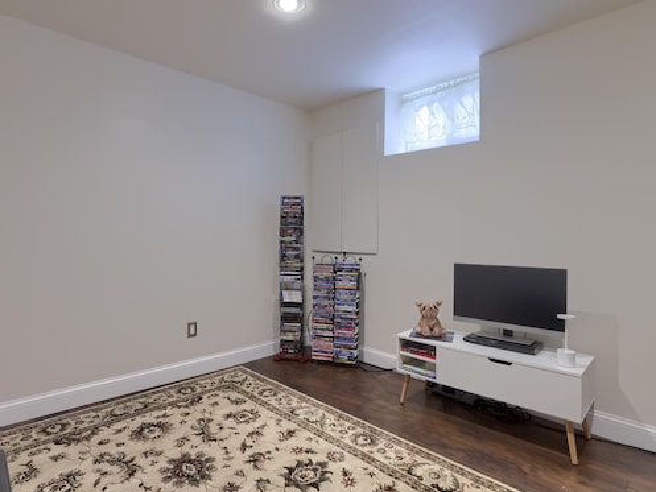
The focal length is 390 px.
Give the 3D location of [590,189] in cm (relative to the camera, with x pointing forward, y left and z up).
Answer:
(253, -161, 35)

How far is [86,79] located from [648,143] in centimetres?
357

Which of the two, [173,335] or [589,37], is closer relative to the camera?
[589,37]

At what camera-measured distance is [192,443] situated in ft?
7.11

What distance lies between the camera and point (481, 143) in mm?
2969

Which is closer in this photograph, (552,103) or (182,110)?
(552,103)

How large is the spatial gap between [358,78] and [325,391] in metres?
2.58

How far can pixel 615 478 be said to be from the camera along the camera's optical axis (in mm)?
2084

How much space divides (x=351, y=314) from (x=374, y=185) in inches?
47.8

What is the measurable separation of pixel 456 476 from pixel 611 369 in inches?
48.5

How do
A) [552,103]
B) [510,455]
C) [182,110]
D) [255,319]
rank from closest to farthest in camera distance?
1. [510,455]
2. [552,103]
3. [182,110]
4. [255,319]

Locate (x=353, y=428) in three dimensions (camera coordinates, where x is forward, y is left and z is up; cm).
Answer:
(245, -14, -114)

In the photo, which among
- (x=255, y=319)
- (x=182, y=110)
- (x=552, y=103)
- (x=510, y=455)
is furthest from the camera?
(x=255, y=319)

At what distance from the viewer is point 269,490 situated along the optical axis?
1.83 m

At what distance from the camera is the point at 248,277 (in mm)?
3681

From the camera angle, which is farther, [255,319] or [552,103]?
[255,319]

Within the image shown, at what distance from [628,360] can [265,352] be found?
2.77m

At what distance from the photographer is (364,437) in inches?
92.4

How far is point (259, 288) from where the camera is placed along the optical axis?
12.4 feet

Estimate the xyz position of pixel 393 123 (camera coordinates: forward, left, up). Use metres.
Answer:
(3.61, -0.59, 1.13)

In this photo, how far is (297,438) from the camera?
228cm

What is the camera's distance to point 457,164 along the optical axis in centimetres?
310

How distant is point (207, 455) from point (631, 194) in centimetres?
283
